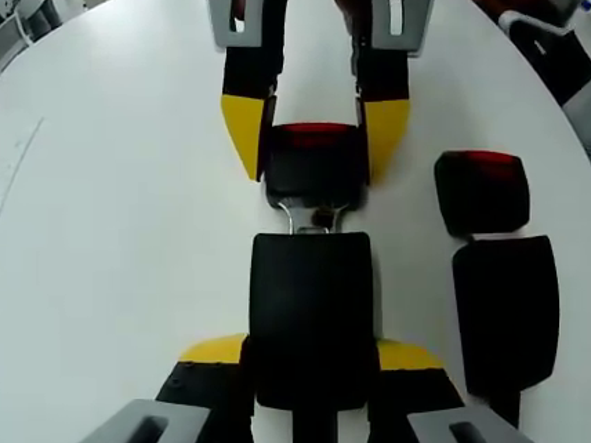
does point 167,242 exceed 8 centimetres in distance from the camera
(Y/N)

Y.

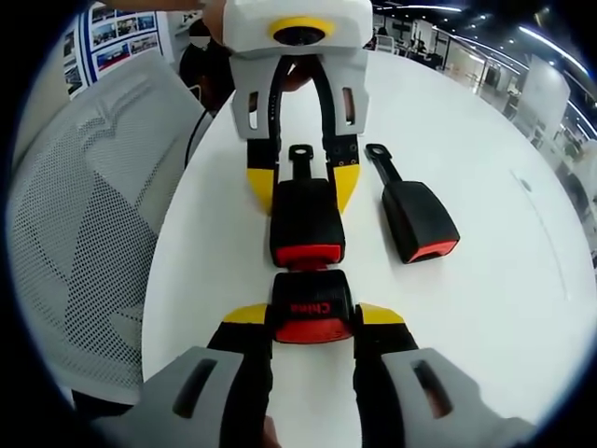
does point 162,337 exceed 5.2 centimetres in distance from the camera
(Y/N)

Y.

